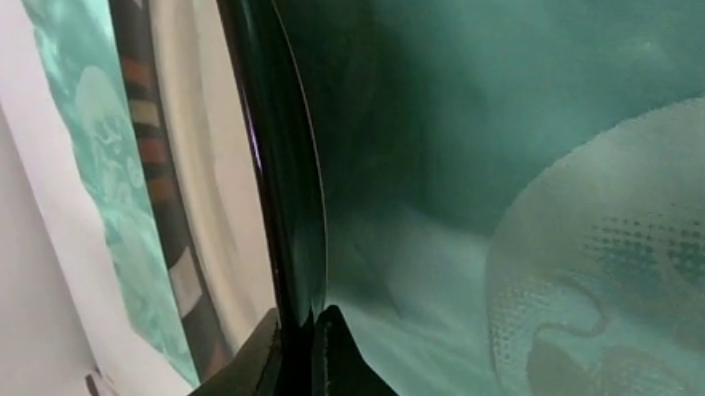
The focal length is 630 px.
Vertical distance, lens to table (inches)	4.3
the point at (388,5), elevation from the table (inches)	0.0
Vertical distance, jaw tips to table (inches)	1.8
